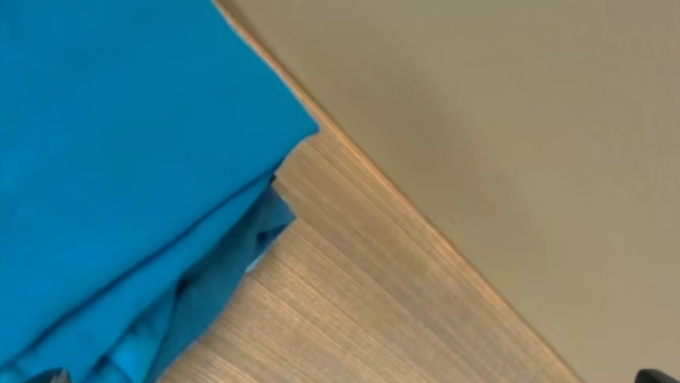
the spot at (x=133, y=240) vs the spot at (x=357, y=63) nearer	The spot at (x=133, y=240)
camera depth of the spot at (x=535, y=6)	35 centimetres
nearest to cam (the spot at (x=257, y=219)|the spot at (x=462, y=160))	The spot at (x=257, y=219)
